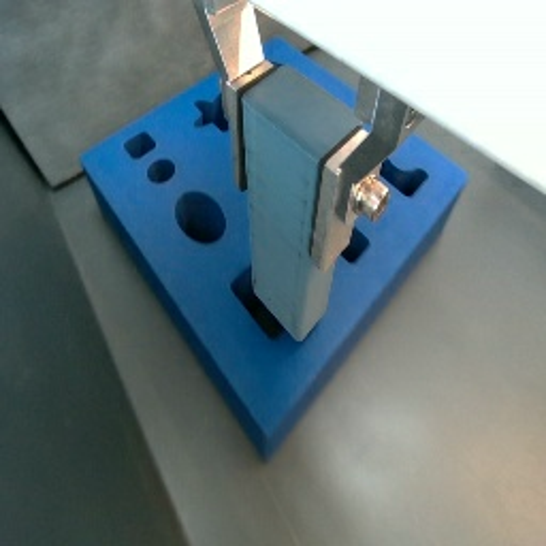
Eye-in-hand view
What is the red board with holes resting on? The board is blue; it's on a grey surface.
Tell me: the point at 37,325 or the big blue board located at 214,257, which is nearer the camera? The point at 37,325.
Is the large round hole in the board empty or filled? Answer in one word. Empty
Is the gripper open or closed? The gripper is closed around a grey rectangular block.
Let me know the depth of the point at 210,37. Roughly 0.121 m from the viewpoint.
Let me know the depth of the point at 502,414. I'd say 0.229 m.
